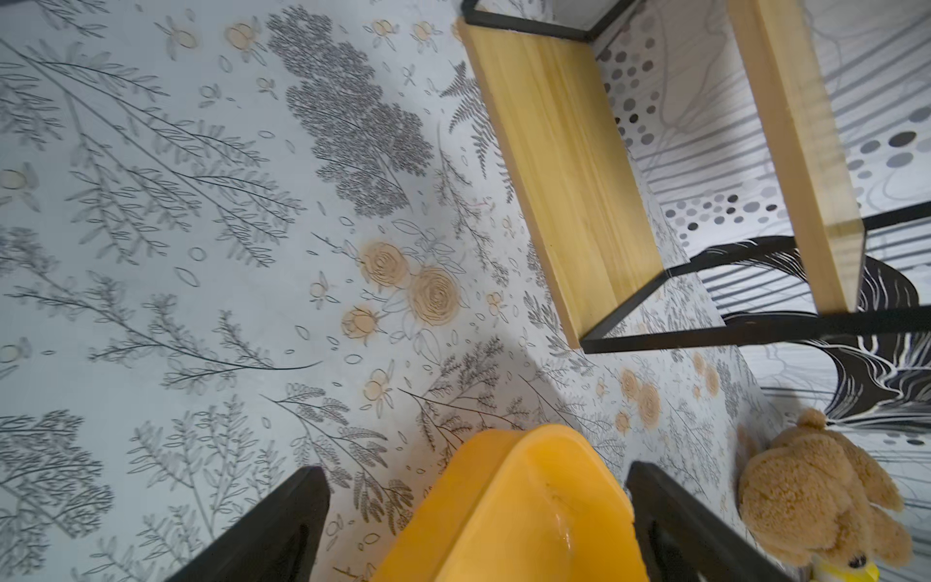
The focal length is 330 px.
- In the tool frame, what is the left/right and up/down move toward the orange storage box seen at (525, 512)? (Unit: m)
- Right: 0.040 m, then down: 0.153 m.
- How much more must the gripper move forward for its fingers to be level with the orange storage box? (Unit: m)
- 0.084 m.
